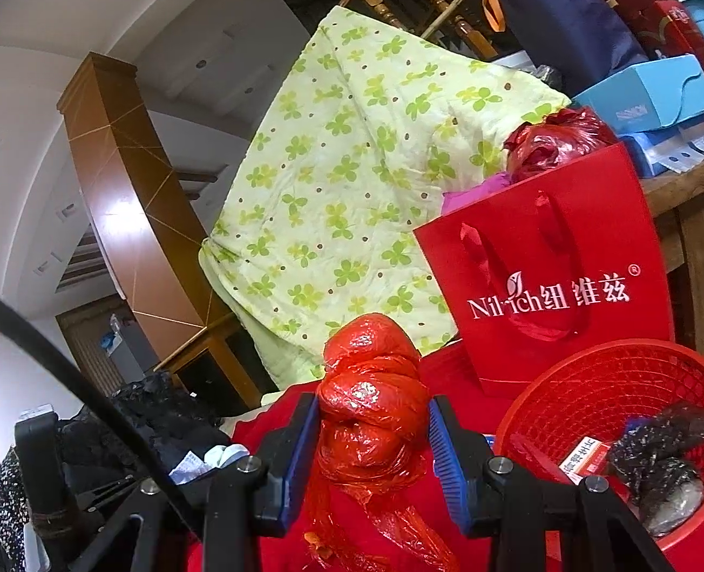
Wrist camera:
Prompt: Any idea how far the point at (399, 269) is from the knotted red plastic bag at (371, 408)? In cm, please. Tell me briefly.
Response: Close to 111 centimetres.

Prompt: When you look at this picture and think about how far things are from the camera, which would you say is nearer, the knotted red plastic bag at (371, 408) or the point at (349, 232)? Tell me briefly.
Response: the knotted red plastic bag at (371, 408)

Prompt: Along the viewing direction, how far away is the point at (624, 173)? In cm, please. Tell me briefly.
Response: Looks like 24 centimetres.

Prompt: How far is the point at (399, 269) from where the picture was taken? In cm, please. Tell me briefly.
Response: About 120 centimetres.

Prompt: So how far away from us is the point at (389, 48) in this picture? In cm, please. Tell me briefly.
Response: Approximately 95 centimetres.

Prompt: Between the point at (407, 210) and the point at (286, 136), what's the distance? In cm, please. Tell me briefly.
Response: approx 60 centimetres

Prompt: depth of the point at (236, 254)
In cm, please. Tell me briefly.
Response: 139 centimetres.

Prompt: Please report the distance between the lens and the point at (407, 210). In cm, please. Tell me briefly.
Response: Around 115 centimetres.

